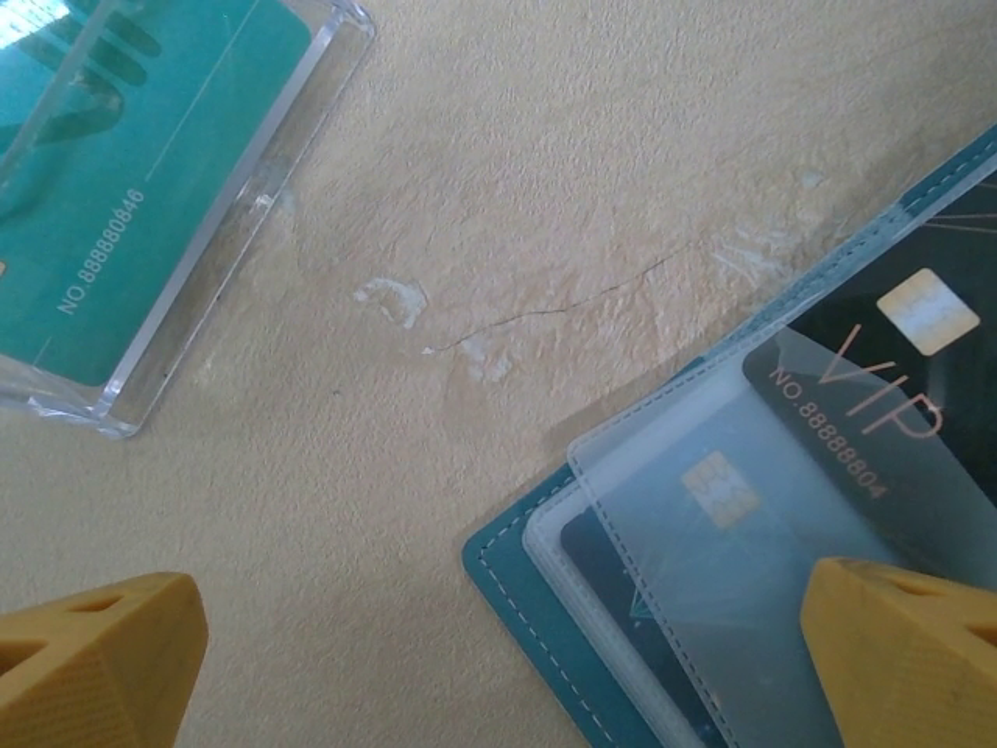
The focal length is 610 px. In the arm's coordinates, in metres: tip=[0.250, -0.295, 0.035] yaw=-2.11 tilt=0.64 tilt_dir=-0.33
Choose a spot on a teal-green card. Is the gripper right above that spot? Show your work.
Teal-green card: at (140, 172)
Spot straight below the gripper: (509, 576)
Offset right in the image: about -0.070 m
Offset up in the image: about 0.075 m
Image right, in the arm's axes = (cos(yaw), sin(yaw)) = (cos(-2.11), sin(-2.11)) = (-0.513, -0.858)
Image up, in the arm's axes = (-sin(yaw), cos(yaw)) = (0.858, -0.513)
Move = offset right * image right + offset up * image up = -0.070 * (-0.513, -0.858) + 0.075 * (0.858, -0.513) = (0.100, 0.022) m
Goal = tip + move = (0.250, -0.295) + (0.100, 0.022) = (0.350, -0.273) m
Length of the move = sqrt(0.100^2 + 0.022^2) = 0.102 m
Lined up (within 0.02 m)? 0.102 >= 0.02, so no
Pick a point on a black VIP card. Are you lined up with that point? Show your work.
Black VIP card: at (896, 388)
Spot straight below the gripper: (509, 576)
Offset right in the image: about 0.063 m
Offset up in the image: about 0.032 m
Image right, in the arm's axes = (cos(yaw), sin(yaw)) = (cos(-2.11), sin(-2.11)) = (-0.513, -0.858)
Image up, in the arm's axes = (-sin(yaw), cos(yaw)) = (0.858, -0.513)
Move = offset right * image right + offset up * image up = 0.063 * (-0.513, -0.858) + 0.032 * (0.858, -0.513) = (-0.005, -0.070) m
Goal = tip + move = (0.250, -0.295) + (-0.005, -0.070) = (0.245, -0.365) m
Length of the move = sqrt((-0.005)^2 + (-0.070)^2) = 0.070 m
Lined up (within 0.02 m)? 0.070 >= 0.02, so no
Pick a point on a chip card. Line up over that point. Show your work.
Chip card: at (725, 508)
Spot straight below the gripper: (509, 576)
Offset right in the image: about 0.037 m
Offset up in the image: about 0.013 m
Image right, in the arm's axes = (cos(yaw), sin(yaw)) = (cos(-2.11), sin(-2.11)) = (-0.513, -0.858)
Image up, in the arm's axes = (-sin(yaw), cos(yaw)) = (0.858, -0.513)
Move = offset right * image right + offset up * image up = 0.037 * (-0.513, -0.858) + 0.013 * (0.858, -0.513) = (-0.008, -0.038) m
Goal = tip + move = (0.250, -0.295) + (-0.008, -0.038) = (0.242, -0.333) m
Length of the move = sqrt((-0.008)^2 + (-0.038)^2) = 0.039 m
Lined up before moving (within 0.02 m)? 0.039 >= 0.02, so no
